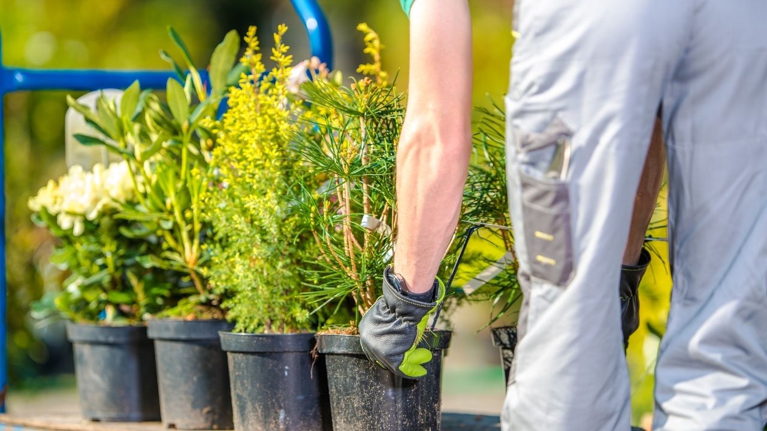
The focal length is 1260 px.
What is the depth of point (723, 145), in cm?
172.5
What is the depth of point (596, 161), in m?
1.706
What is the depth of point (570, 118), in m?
1.712
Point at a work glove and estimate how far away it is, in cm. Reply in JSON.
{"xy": [399, 328], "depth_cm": 197.8}
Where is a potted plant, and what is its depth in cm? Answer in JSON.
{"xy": [495, 215], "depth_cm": 234.6}
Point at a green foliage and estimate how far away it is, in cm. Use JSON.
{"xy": [257, 198], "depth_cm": 226.1}
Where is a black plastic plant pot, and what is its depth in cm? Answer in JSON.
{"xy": [277, 382], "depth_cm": 225.5}
